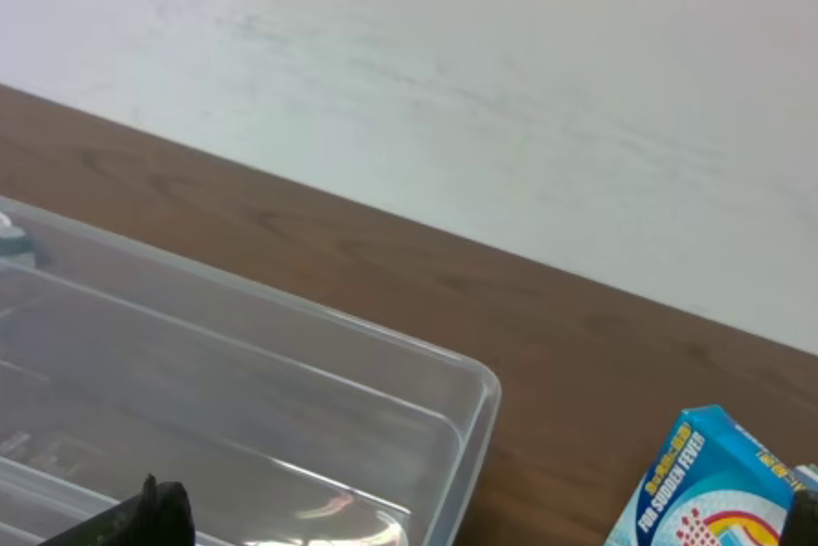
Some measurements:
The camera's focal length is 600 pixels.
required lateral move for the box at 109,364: left
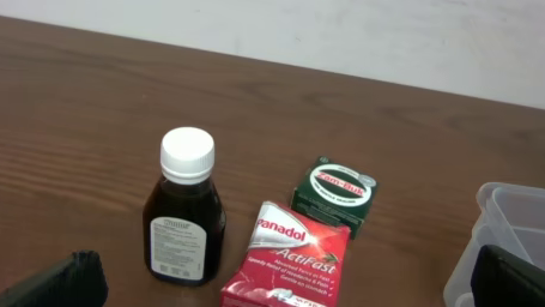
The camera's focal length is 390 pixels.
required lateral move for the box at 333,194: right
